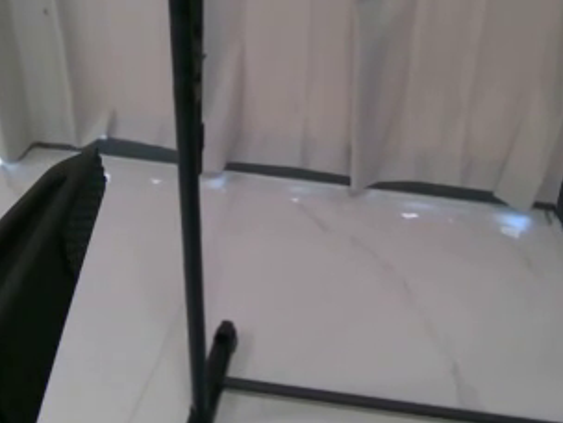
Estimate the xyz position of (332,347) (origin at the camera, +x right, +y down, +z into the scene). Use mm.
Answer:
(95, 248, 1110)

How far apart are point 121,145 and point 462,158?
907 millimetres

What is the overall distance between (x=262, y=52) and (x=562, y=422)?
99.3 centimetres

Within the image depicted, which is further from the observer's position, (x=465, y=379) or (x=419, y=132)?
(x=419, y=132)

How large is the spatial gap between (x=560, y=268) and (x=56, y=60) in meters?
1.316

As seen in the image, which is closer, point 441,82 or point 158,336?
point 158,336

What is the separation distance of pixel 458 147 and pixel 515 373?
616mm

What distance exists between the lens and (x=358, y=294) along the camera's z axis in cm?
123.7

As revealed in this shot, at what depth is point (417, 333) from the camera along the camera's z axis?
1153 millimetres

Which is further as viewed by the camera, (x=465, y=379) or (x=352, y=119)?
(x=352, y=119)

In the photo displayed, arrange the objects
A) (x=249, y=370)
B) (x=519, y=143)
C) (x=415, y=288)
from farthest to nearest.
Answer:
(x=519, y=143) → (x=415, y=288) → (x=249, y=370)

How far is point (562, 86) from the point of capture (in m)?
1.316

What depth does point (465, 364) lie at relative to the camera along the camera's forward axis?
109.2 cm

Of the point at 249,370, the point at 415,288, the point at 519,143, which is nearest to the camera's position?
the point at 249,370

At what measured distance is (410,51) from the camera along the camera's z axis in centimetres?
138.4

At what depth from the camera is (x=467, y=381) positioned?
1059 millimetres

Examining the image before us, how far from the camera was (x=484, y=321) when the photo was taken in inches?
46.72

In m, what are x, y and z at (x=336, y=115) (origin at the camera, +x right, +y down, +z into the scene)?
(0.139, -0.240, 1.501)

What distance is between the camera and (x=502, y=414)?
3.272ft

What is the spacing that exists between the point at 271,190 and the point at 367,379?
2.053 ft

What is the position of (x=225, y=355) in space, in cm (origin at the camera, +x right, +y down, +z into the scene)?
(-9.6, 24.7, 104.8)

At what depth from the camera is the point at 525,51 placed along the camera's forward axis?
1.332 metres

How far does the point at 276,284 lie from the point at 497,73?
2.313ft
